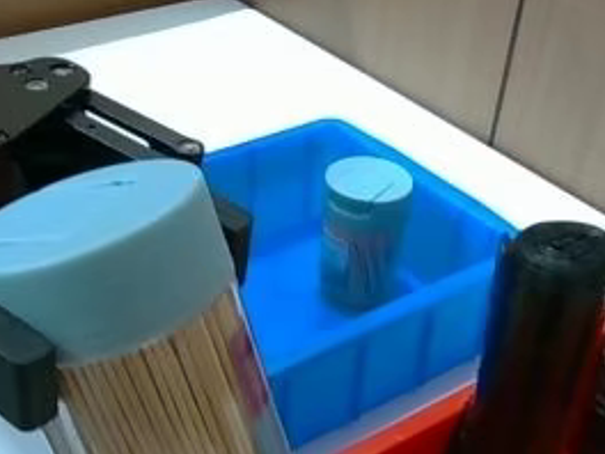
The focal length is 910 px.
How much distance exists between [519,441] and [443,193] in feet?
0.669

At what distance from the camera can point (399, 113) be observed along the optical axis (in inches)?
29.95

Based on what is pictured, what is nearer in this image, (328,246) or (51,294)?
(51,294)

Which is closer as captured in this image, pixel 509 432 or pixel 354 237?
pixel 509 432

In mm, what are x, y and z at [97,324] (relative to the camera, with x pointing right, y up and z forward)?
(-36, -17, 155)

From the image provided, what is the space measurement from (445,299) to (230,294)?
11.44 inches

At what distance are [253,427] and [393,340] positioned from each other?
275 millimetres

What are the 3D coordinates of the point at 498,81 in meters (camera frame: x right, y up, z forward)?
(0.148, 0.110, 0.698)

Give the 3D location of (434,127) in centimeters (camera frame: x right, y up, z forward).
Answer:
(10.7, 8.1, 74.6)

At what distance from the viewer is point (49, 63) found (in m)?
0.222

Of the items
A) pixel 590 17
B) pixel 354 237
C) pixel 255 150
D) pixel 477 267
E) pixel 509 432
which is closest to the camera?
pixel 509 432

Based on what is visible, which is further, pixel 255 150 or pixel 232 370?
pixel 255 150

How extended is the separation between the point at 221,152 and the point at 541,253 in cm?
26.5

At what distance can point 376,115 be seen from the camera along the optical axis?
75.4 cm

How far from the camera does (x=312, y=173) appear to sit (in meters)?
0.588

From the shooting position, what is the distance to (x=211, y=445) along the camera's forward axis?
6.73 inches

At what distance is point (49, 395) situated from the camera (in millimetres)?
156

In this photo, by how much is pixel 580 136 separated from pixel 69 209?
1.786ft

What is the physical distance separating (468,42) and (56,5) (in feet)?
1.297

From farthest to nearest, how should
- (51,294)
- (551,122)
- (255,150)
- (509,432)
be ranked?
(551,122)
(255,150)
(509,432)
(51,294)

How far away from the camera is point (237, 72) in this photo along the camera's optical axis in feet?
2.624

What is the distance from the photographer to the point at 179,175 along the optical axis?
173 mm

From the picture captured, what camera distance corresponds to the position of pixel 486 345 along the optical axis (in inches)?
13.34
